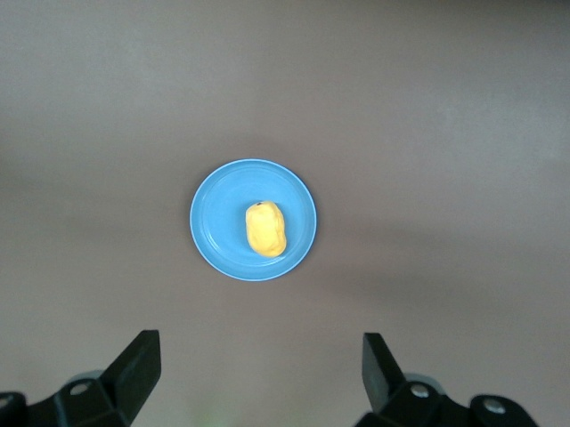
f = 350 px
Prompt: How far does the plate at column 215, row 231 sit from the spot at pixel column 55, row 238? [mm] Use a full sentence. If something is missing from the image, reply "unknown".
Response: The segment joining the spot at pixel column 55, row 238 and the plate at column 215, row 231 has a length of 271 mm.

